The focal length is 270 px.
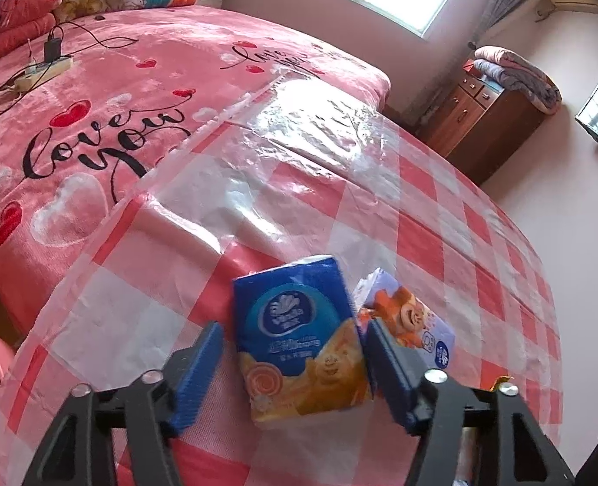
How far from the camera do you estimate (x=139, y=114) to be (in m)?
0.331

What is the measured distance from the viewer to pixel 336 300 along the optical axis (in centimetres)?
11.7

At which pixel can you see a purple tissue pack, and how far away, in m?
(411,319), 0.134 m

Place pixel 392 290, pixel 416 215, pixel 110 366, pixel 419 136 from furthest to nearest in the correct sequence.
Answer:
pixel 419 136
pixel 416 215
pixel 392 290
pixel 110 366

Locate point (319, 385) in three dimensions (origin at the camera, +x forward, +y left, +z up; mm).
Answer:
(98, -9, -58)

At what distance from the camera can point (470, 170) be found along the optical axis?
129.6 centimetres

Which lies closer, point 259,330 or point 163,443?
point 163,443

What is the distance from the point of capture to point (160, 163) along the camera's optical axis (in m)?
0.163

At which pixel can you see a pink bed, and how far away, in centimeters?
(132, 101), 34.5 centimeters

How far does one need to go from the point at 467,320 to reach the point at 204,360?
212 millimetres

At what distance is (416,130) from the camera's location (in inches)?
81.57

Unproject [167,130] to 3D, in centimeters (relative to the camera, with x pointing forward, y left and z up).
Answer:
(32.5, 18.7, 16.5)

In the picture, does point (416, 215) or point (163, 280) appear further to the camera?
point (416, 215)

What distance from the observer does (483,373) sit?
0.166m

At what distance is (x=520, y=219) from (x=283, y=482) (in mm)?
1327

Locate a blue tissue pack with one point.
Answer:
[298, 341]

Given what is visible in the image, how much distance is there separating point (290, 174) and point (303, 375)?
14.6cm

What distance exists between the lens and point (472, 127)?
1.127 meters

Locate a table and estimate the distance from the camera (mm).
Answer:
(450, 215), 272 mm

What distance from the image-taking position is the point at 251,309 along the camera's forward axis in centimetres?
11.8

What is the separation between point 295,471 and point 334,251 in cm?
13.3
